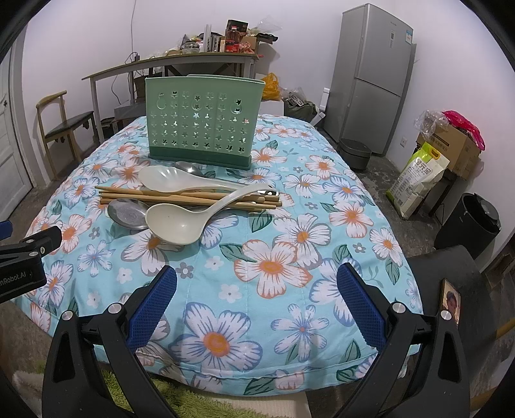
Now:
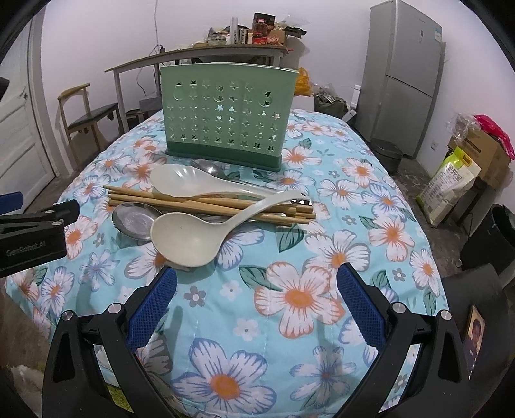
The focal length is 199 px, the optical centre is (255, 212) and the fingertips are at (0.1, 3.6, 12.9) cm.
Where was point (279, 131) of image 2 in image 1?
[248, 135]
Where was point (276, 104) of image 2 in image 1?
[246, 110]
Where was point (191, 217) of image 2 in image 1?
[176, 207]
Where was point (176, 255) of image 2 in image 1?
[166, 237]
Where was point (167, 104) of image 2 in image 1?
[150, 112]
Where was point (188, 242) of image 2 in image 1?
[175, 228]
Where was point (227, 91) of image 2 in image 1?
[203, 100]
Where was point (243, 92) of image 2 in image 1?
[217, 101]
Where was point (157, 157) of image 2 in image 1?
[141, 160]
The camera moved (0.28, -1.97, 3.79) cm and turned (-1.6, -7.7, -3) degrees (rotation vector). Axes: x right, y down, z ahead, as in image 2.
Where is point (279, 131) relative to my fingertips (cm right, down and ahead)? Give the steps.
In image 1: (248, 135)
Lens distortion: small
Corrected for the turn = (248, 135) rotated by (1.6, 7.7, 3) degrees = (279, 129)
Shift in y = 129 - 131 = -2 px, too small to triangulate
Depth by eye ≈ 24.2 cm
Right of the camera ≈ 3.2 cm
Down from the camera ≈ -10.5 cm
From the fingertips = (right, down, depth) - fingertips = (3.2, -10.5, 24.2) - (0.1, 3.6, 12.9) = (3.1, -14.1, 11.3) cm
Between the fingers? no
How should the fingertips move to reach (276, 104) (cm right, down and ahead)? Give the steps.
In image 1: (246, 110)
Lens distortion: too large to triangulate
Depth by eye ≈ 21.7 cm
Right of the camera ≈ 2.7 cm
Down from the camera ≈ -13.3 cm
From the fingertips = (right, down, depth) - fingertips = (2.7, -13.3, 21.7) - (0.1, 3.6, 12.9) = (2.6, -16.9, 8.8) cm
Between the fingers? no
